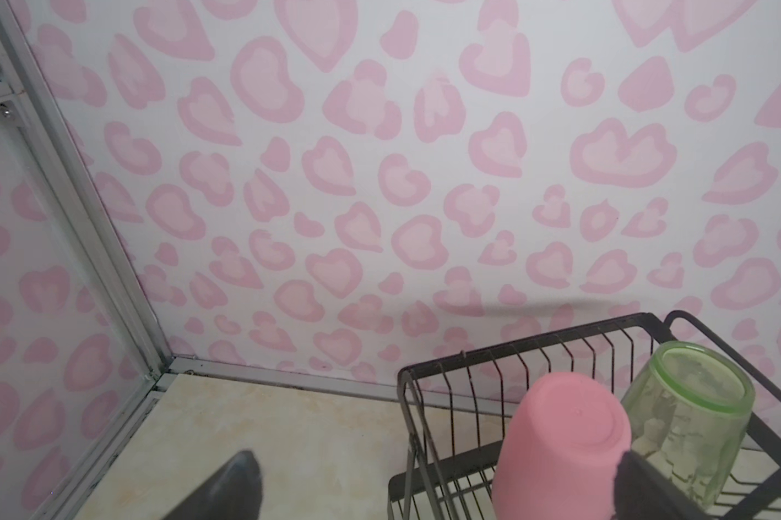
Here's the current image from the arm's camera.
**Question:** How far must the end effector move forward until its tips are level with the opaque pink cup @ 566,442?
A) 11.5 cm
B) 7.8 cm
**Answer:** B

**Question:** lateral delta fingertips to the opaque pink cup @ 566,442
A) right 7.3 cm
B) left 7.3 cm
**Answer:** A

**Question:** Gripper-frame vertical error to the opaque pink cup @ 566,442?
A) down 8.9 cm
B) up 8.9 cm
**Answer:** A

